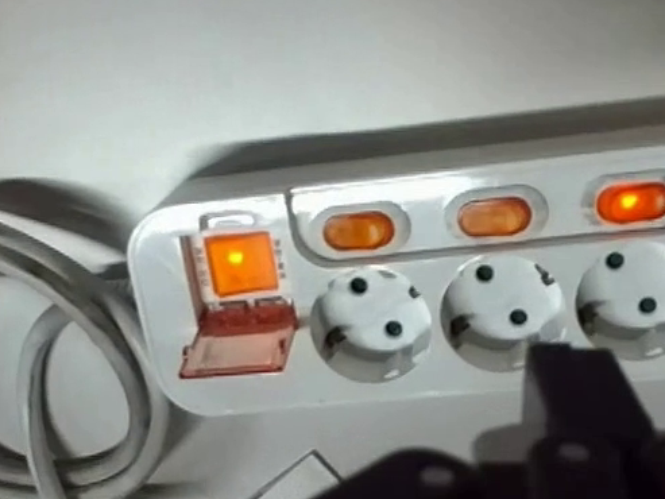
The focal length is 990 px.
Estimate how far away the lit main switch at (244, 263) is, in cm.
32.5
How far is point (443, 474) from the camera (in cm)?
12.0
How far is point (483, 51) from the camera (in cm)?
32.2
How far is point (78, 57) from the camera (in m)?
0.332
